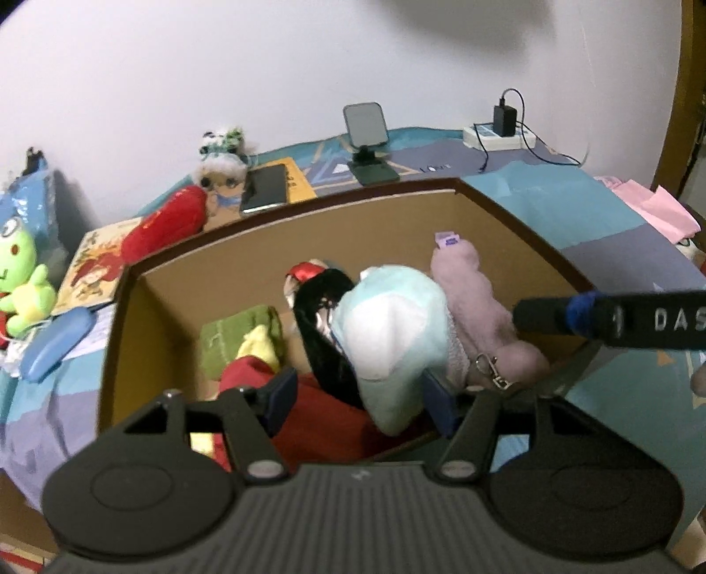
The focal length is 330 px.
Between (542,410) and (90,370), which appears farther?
(90,370)

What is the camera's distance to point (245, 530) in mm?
39

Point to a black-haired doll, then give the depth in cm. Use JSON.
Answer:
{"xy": [322, 309], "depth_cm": 23.5}

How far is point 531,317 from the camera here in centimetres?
14.6

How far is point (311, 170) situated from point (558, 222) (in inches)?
17.42

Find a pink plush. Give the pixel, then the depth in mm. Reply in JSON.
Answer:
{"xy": [477, 305], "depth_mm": 219}

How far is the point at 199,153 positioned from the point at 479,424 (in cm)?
65.2

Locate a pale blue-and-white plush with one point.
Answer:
(388,322)

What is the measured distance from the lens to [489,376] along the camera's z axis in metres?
0.20

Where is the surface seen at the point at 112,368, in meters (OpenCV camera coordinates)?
(-0.164, 0.049, 0.164)

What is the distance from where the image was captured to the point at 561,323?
125 millimetres

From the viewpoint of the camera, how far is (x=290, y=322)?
31.6 cm

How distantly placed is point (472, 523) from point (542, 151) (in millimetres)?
797

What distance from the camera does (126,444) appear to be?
0.179 ft

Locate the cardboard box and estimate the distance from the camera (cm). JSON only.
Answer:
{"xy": [283, 247], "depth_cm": 28.8}

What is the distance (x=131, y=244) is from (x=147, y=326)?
250 mm

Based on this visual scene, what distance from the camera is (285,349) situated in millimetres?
294

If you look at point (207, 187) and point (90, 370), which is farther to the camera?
point (207, 187)

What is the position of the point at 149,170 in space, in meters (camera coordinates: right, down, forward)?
(-0.423, -0.244, 0.516)

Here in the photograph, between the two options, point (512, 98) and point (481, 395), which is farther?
point (512, 98)

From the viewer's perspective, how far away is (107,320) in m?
0.35
